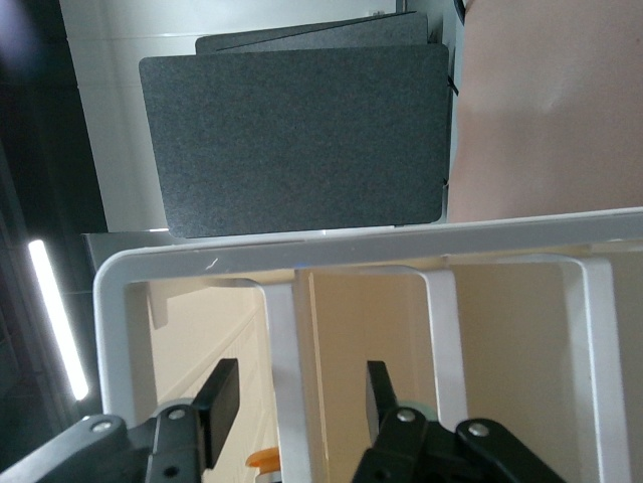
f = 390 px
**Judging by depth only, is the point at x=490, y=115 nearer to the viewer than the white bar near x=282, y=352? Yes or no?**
No.

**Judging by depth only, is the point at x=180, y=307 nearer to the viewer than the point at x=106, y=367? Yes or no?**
No.

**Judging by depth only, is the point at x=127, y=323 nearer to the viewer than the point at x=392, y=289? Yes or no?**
Yes.

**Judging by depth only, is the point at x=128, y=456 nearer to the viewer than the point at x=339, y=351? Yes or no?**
Yes.

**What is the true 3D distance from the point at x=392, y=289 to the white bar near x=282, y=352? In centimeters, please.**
6.8 cm.

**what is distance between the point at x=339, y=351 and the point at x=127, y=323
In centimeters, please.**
10.5 cm.

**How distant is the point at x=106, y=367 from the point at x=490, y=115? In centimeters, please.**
44.9 cm.

